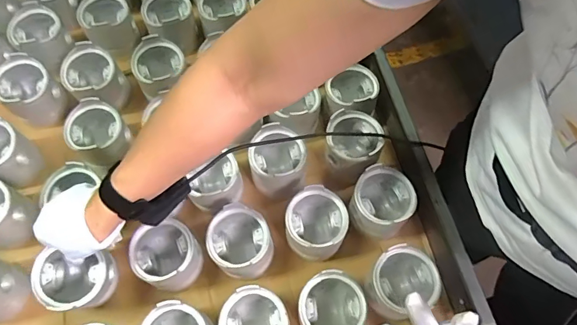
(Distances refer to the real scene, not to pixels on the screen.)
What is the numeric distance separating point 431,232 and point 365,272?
0.390 feet

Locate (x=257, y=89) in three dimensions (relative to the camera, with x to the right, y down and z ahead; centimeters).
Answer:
(-2.5, -6.1, 35.0)

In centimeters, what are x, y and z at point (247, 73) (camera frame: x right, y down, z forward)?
(-3.3, -7.2, 34.2)

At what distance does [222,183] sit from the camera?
646mm

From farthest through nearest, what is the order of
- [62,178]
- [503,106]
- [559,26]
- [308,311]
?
[62,178]
[308,311]
[503,106]
[559,26]

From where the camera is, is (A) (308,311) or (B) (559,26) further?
(A) (308,311)

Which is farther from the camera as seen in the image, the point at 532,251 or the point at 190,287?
the point at 190,287

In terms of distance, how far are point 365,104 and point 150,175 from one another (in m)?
0.355

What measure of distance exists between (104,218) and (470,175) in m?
0.419

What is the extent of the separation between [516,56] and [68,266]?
1.902ft

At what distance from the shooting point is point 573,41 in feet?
0.715

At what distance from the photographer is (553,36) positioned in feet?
0.769

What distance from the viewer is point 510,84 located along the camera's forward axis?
40.0 centimetres

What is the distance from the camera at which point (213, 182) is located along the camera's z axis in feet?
2.123

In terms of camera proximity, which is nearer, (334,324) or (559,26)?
(559,26)

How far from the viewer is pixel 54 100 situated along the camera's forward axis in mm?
687

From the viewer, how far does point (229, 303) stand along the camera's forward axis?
52.6cm

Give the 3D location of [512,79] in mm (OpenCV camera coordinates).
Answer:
(213, -79, 400)

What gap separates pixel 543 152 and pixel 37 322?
25.59 inches

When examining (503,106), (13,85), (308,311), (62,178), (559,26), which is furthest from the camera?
(13,85)

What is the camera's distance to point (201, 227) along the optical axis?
2.133 ft

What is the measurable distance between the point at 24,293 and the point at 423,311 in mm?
525

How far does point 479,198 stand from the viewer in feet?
1.584
